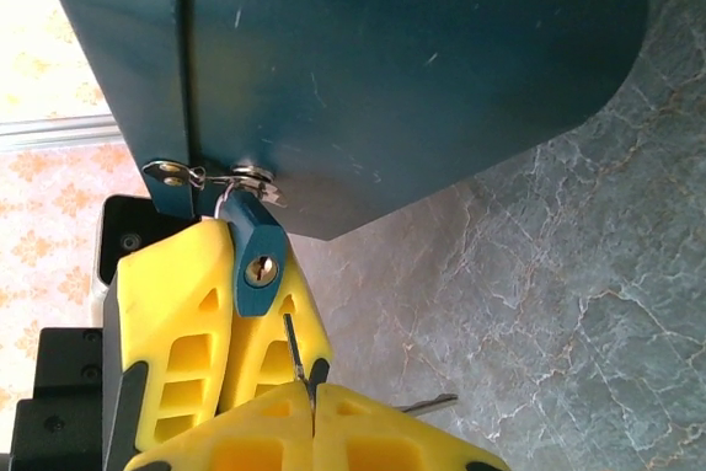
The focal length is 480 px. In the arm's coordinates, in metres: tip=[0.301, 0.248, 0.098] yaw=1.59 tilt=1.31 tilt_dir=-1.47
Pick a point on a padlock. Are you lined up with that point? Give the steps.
Padlock: pixel (249, 240)
Spot straight below the gripper: (662, 330)
Gap right in the image ~ -0.035 m
Gap up in the image ~ 0.018 m
Image right, in the arm's axes = (cos(yaw), sin(yaw)) = (cos(1.59), sin(1.59)) = (-0.019, 1.000)
Image up, in the arm's axes = (-sin(yaw), cos(yaw)) = (-1.000, -0.019)
Move = gap right * image right + gap up * image up = -0.035 * (-0.019, 1.000) + 0.018 * (-1.000, -0.019) = (-0.017, -0.035) m
Goal = tip + move = (0.301, 0.248) + (-0.017, -0.035) = (0.284, 0.213) m
Length of the move = sqrt((-0.017)**2 + (-0.035)**2) = 0.039 m
Lined up (within 0.02 m)? 0.039 >= 0.02, so no
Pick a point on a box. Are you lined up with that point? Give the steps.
Box: pixel (412, 58)
Spot straight below the gripper: (662, 330)
Gap right in the image ~ -0.001 m
Gap up in the image ~ 0.064 m
Image right, in the arm's axes = (cos(yaw), sin(yaw)) = (cos(1.59), sin(1.59)) = (-0.019, 1.000)
Image up, in the arm's axes = (-sin(yaw), cos(yaw)) = (-1.000, -0.019)
Move = gap right * image right + gap up * image up = -0.001 * (-0.019, 1.000) + 0.064 * (-1.000, -0.019) = (-0.064, -0.002) m
Goal = tip + move = (0.301, 0.248) + (-0.064, -0.002) = (0.237, 0.246) m
Length of the move = sqrt((-0.064)**2 + (-0.002)**2) = 0.064 m
Lined up (within 0.02 m)? 0.064 >= 0.02, so no
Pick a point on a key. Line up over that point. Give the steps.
Key: pixel (294, 348)
Spot straight below the gripper: (662, 330)
Gap right in the image ~ -0.031 m
Gap up in the image ~ -0.015 m
Image right, in the arm's axes = (cos(yaw), sin(yaw)) = (cos(1.59), sin(1.59)) = (-0.019, 1.000)
Image up, in the arm's axes = (-sin(yaw), cos(yaw)) = (-1.000, -0.019)
Move = gap right * image right + gap up * image up = -0.031 * (-0.019, 1.000) + (-0.015) * (-1.000, -0.019) = (0.016, -0.031) m
Goal = tip + move = (0.301, 0.248) + (0.016, -0.031) = (0.317, 0.217) m
Length of the move = sqrt(0.016**2 + (-0.031)**2) = 0.035 m
Lined up before the move (within 0.02 m)? 0.035 >= 0.02, so no
